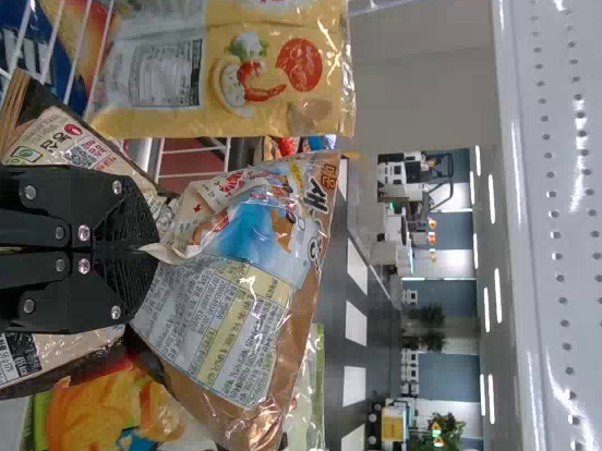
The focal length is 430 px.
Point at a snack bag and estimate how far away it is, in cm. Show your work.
Location: (248, 63)
Edges: (104, 63), (349, 61)
Apparent size = √((349 − 104)² + (63 − 61)²) = 245 px
Physical size ≈ 21.0 cm
Depth = focal length × physical size / apparent size = 430 × 21.0 / 245 = 36.9 cm
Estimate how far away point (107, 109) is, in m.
0.364
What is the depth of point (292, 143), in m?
1.287
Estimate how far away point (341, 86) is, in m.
0.339
